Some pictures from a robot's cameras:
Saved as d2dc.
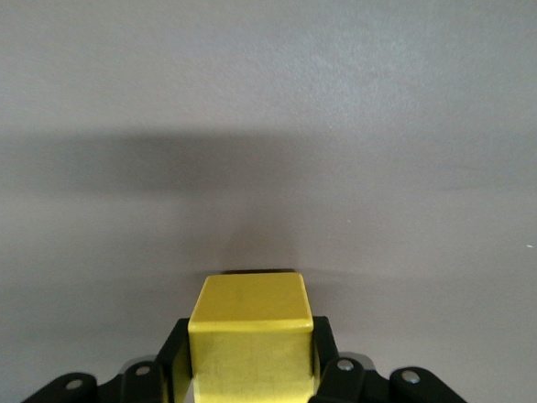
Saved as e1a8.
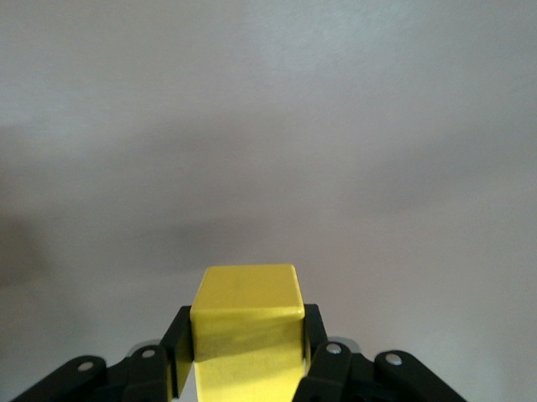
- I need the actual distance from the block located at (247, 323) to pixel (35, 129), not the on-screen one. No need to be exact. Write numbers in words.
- thirty-one centimetres
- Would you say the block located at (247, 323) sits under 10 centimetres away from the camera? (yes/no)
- no
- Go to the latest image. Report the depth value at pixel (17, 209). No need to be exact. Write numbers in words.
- thirty-four centimetres
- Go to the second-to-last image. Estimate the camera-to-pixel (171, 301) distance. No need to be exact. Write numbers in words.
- nineteen centimetres
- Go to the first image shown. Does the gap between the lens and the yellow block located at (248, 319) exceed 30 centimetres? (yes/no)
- no
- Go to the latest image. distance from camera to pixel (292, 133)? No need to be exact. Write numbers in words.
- thirty-three centimetres
